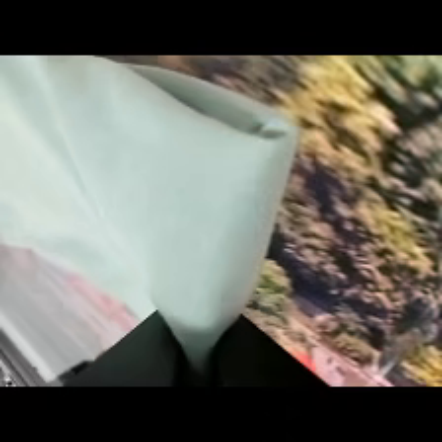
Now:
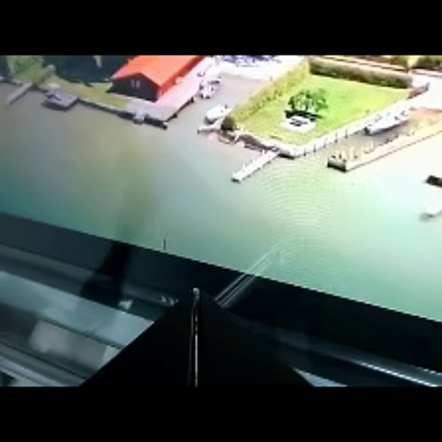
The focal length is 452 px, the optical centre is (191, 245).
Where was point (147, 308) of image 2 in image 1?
out of view
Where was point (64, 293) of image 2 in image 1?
out of view
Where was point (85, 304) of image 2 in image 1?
out of view
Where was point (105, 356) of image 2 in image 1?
out of view
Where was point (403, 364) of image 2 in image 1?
out of view
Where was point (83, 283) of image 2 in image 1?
out of view
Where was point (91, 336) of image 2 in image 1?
out of view
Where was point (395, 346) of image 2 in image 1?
out of view
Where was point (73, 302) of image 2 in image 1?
out of view
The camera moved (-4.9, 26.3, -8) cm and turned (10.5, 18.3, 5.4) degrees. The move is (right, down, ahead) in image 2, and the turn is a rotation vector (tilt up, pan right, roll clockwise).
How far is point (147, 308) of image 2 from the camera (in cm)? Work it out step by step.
In image 1: out of view, so can't triangulate
Estimated depth ~ 40.9 cm
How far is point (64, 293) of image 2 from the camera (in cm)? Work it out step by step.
In image 1: out of view, so can't triangulate
Estimated depth ~ 45.6 cm
